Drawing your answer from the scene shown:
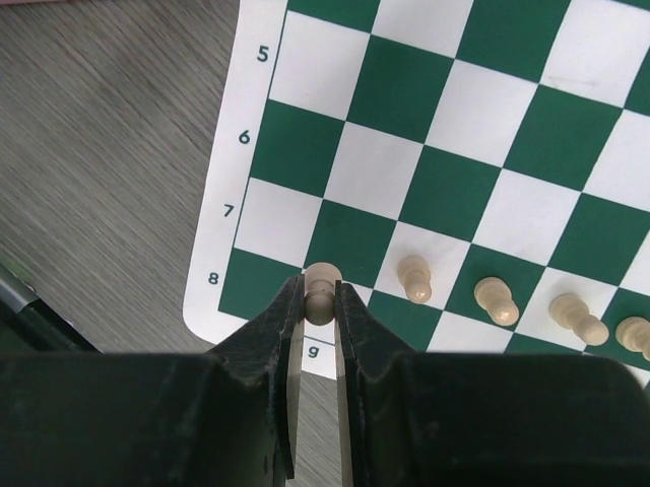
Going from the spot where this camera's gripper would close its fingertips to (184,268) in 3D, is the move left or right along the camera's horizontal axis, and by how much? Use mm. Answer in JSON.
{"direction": "left", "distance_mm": 72}

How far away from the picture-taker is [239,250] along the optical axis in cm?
20.1

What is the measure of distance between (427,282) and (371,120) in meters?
0.076

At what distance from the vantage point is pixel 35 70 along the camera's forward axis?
0.614 feet

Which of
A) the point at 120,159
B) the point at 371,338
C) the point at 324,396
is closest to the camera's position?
the point at 371,338

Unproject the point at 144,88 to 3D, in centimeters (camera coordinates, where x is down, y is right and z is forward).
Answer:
(-7.2, -8.5, 18.4)

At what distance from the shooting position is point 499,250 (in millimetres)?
188

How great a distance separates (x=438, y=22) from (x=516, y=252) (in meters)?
0.108

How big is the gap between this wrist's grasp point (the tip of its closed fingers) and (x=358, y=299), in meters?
0.031

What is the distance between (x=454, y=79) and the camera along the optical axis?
169mm

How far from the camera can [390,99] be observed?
174mm

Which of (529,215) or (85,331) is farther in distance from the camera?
(85,331)

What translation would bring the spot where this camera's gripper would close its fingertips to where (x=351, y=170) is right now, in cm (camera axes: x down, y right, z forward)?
(-5.1, 1.5, 3.5)

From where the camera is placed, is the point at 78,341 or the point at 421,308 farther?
the point at 78,341

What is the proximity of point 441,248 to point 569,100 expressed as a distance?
8.3cm

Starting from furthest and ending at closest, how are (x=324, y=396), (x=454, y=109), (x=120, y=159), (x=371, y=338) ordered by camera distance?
(x=324, y=396), (x=120, y=159), (x=454, y=109), (x=371, y=338)

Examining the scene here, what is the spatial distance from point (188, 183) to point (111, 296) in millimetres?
81

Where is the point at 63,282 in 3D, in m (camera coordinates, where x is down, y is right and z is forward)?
(0.022, -0.146, 0.218)

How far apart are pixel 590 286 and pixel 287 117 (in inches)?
6.45

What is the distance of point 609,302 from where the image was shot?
190 mm

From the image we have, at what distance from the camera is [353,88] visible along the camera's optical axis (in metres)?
0.175

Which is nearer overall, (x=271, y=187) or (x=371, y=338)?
(x=371, y=338)

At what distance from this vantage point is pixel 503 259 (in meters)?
0.189

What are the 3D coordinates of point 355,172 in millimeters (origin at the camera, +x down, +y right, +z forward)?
(-32, 14, 185)

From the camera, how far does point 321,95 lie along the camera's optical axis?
0.177 m

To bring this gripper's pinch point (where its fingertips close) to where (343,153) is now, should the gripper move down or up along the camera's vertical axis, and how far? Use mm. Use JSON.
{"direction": "up", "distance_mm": 59}

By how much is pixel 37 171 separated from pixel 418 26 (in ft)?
0.649
